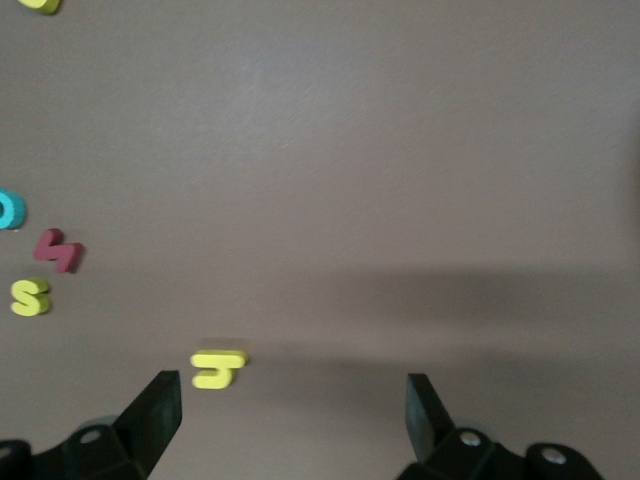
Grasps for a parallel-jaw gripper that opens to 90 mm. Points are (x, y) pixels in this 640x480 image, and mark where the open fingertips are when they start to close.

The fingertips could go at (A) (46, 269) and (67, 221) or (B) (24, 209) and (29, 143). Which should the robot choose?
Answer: A

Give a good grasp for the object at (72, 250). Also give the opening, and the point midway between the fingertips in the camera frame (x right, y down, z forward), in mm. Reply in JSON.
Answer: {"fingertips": [[60, 280], [73, 219]], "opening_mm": 43, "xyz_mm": [-167, 6, 251]}

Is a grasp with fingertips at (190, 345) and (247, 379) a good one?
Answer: Yes

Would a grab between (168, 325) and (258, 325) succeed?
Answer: No

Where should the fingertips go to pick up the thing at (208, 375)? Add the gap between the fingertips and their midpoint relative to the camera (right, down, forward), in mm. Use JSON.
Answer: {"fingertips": [[220, 333], [225, 398]], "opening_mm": 44, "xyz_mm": [-64, 80, 249]}

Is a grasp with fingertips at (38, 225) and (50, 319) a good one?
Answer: No

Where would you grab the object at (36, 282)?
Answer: [[4, 291], [62, 298]]

